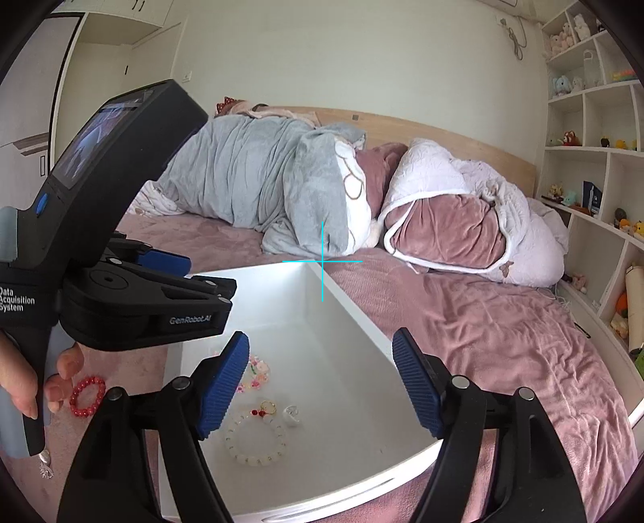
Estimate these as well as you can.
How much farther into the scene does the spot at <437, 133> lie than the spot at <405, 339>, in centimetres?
by 90 cm
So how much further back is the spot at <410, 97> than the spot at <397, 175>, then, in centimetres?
34 cm behind.
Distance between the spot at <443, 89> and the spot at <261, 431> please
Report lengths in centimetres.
Somewhere around 147 cm.
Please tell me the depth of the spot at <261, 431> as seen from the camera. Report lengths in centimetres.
It's 20 cm away.
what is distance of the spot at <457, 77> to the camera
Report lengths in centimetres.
86 cm.
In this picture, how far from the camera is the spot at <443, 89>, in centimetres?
92 cm or so.
